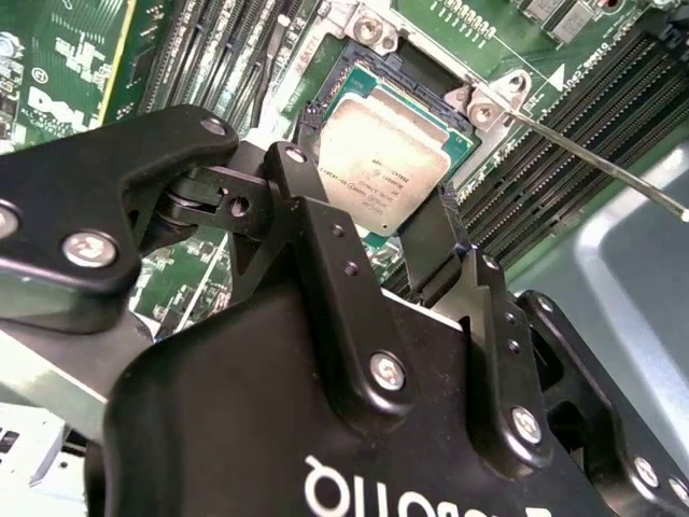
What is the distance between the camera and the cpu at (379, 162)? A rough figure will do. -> 6 inches
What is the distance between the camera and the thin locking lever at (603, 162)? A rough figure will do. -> 4 inches
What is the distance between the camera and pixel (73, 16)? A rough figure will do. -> 5 inches
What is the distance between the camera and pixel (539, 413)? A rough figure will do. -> 3 inches
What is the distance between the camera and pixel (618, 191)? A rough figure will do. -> 6 inches
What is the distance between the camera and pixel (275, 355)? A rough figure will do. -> 3 inches
